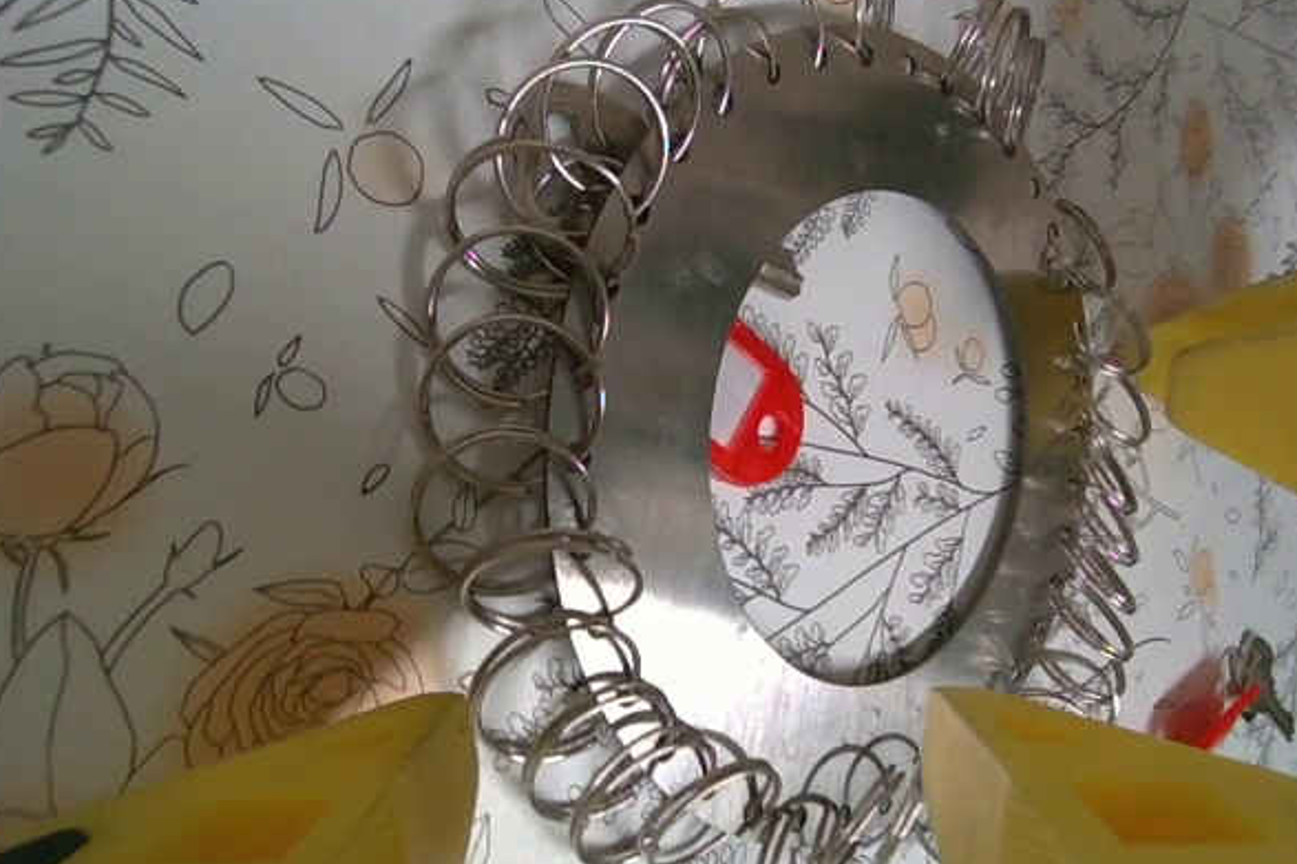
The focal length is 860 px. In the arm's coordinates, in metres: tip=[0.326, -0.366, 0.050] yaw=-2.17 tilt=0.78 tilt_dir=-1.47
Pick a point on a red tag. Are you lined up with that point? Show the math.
Red tag: at (756, 454)
Where the gripper would land if lowered vertically: (558, 666)
Gap right in the picture: about 0.034 m
Gap up in the picture: about 0.028 m
Picture right, in the arm's axes = (cos(yaw), sin(yaw)) = (cos(-2.17), sin(-2.17)) = (-0.564, -0.826)
Picture up, in the arm's axes = (-sin(yaw), cos(yaw)) = (0.826, -0.564)
Move = gap right * picture right + gap up * picture up = 0.034 * (-0.564, -0.826) + 0.028 * (0.826, -0.564) = (0.004, -0.044) m
New position = tip + move = (0.326, -0.366) + (0.004, -0.044) = (0.330, -0.410) m
Distance to move = sqrt(0.004^2 + (-0.044)^2) = 0.044 m
Lined up (within 0.02 m)? 0.044 >= 0.02, so no
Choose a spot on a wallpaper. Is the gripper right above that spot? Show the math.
Wallpaper: at (237, 78)
Where the gripper would land if lowered vertically: (558, 666)
Gap right in the picture: about -0.041 m
Gap up in the picture: about 0.071 m
Picture right, in the arm's axes = (cos(yaw), sin(yaw)) = (cos(-2.17), sin(-2.17)) = (-0.564, -0.826)
Picture up, in the arm's axes = (-sin(yaw), cos(yaw)) = (0.826, -0.564)
Move = gap right * picture right + gap up * picture up = -0.041 * (-0.564, -0.826) + 0.071 * (0.826, -0.564) = (0.082, -0.006) m
New position = tip + move = (0.326, -0.366) + (0.082, -0.006) = (0.408, -0.372) m
Distance to move = sqrt(0.082^2 + (-0.006)^2) = 0.082 m
Lined up (within 0.02 m)? 0.082 >= 0.02, so no
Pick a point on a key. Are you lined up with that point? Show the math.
Key: at (1253, 659)
Where the gripper would land if lowered vertically: (558, 666)
Gap right in the picture: about 0.234 m
Gap up in the picture: about -0.039 m
Picture right, in the arm's axes = (cos(yaw), sin(yaw)) = (cos(-2.17), sin(-2.17)) = (-0.564, -0.826)
Picture up, in the arm's axes = (-sin(yaw), cos(yaw)) = (0.826, -0.564)
Move = gap right * picture right + gap up * picture up = 0.234 * (-0.564, -0.826) + (-0.039) * (0.826, -0.564) = (-0.164, -0.171) m
New position = tip + move = (0.326, -0.366) + (-0.164, -0.171) = (0.162, -0.537) m
Distance to move = sqrt((-0.164)^2 + (-0.171)^2) = 0.237 m
Lined up (within 0.02 m)? 0.237 >= 0.02, so no
